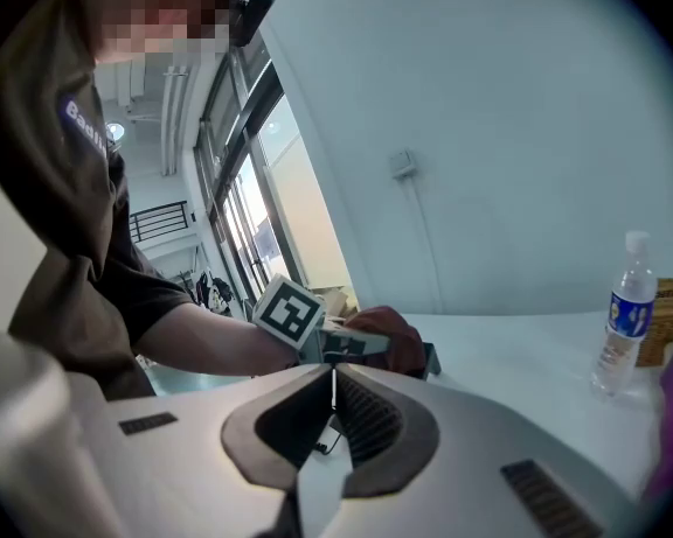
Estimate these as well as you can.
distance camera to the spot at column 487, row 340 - 32 cm
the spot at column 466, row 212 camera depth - 45 cm
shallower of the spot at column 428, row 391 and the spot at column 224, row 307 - the spot at column 428, row 391
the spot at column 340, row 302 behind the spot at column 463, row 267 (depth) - 25 cm
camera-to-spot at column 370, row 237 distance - 69 cm
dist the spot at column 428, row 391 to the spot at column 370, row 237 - 66 cm
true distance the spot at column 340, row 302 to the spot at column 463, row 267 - 49 cm
